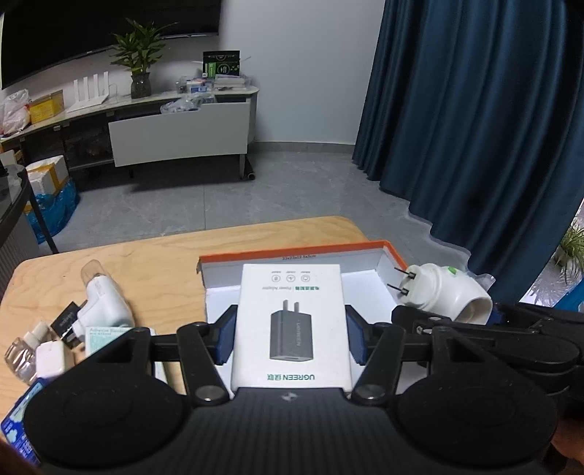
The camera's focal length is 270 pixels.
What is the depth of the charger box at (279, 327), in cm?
12.9
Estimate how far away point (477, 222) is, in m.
0.96
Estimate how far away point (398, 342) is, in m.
0.09
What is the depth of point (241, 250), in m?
0.37
